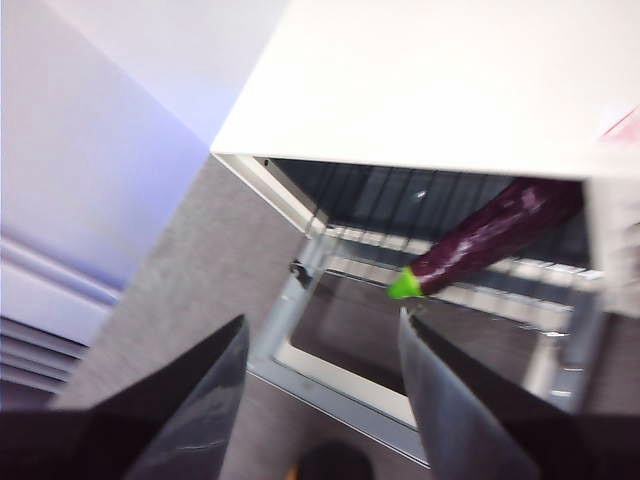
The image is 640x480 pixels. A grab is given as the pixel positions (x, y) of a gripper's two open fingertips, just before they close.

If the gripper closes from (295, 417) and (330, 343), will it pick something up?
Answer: Yes

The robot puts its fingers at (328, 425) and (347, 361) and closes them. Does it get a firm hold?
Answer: Yes

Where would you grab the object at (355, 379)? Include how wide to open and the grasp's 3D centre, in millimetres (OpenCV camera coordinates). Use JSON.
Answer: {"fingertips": [[317, 420], [344, 358]], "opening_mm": 62, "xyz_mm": [3, 144, 433]}

